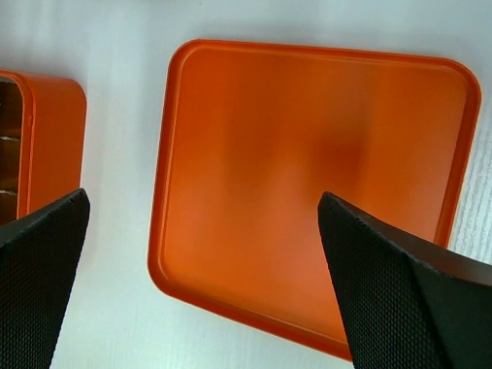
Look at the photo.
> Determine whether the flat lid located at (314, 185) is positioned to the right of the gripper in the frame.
Yes
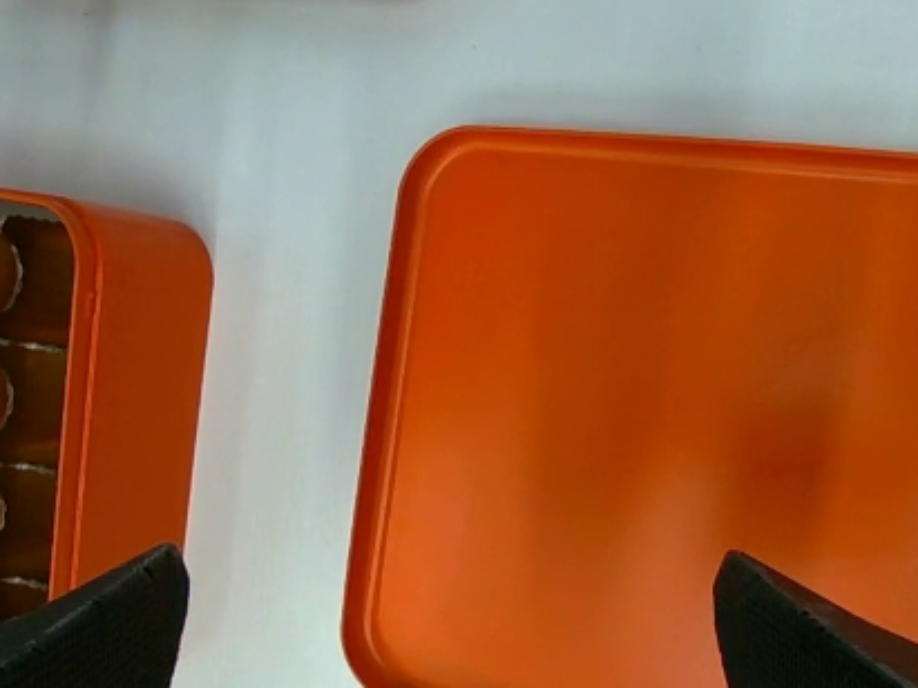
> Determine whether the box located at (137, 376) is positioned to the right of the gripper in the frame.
No
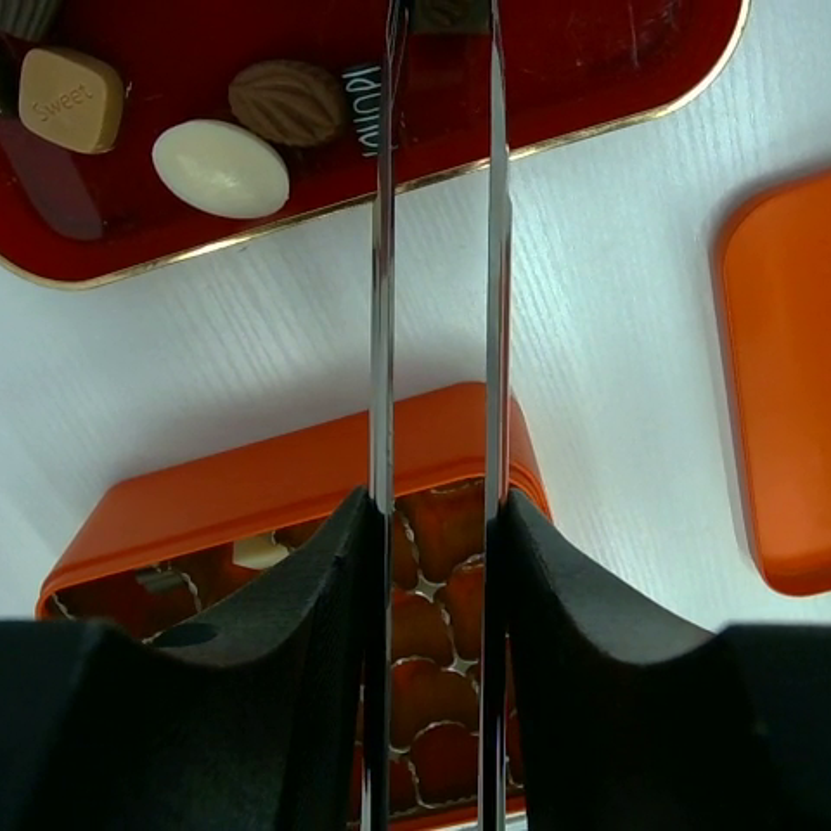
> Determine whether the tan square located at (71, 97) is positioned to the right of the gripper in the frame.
No
